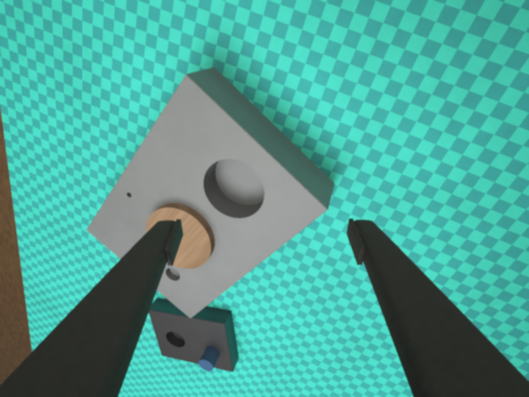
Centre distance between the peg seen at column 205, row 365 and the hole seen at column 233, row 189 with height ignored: 20.9 cm
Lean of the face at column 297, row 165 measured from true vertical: 0°
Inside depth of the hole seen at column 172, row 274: 0.6 cm
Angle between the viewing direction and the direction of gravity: 32°
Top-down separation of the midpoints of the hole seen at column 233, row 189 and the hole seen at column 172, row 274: 10.4 cm
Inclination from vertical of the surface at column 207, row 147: 90°
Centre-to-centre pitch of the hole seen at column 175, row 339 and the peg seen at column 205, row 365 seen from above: 4.4 cm
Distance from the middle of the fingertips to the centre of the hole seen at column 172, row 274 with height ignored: 16.9 cm
